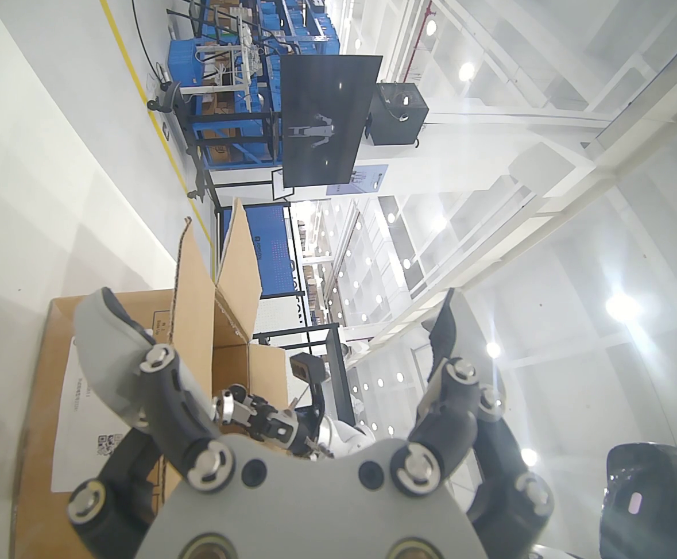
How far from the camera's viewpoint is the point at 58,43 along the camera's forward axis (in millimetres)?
967

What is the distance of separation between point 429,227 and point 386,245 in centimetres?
95.1

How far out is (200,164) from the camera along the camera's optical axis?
2784 millimetres

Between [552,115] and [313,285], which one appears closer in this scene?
[552,115]

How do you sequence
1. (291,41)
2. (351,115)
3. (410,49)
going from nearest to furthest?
(351,115)
(291,41)
(410,49)

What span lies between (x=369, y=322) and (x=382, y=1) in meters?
6.013

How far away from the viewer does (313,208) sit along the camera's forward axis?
5.757m

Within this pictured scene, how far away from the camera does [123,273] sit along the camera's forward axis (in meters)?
0.369

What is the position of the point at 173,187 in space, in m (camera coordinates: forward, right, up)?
(2.282, -1.458, 0.815)

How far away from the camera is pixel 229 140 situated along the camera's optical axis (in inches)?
106.16

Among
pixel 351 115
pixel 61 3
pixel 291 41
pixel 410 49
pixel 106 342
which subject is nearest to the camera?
pixel 106 342

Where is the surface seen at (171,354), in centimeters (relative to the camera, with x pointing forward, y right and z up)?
(7.8, -5.0, -2.3)

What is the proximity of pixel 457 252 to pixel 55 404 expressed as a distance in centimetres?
536.8

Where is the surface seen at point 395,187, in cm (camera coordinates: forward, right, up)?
(409.0, 82.8, 135.0)

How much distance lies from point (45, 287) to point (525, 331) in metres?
5.366

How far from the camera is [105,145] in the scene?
134.2 cm

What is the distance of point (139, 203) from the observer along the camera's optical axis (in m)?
1.679

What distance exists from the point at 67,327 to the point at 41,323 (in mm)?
24

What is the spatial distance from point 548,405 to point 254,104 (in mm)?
5631

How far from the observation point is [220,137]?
277.5 centimetres

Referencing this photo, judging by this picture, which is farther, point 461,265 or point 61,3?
point 461,265

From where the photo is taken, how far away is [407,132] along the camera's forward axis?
141.50 inches

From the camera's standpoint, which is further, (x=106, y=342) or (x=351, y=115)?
(x=351, y=115)
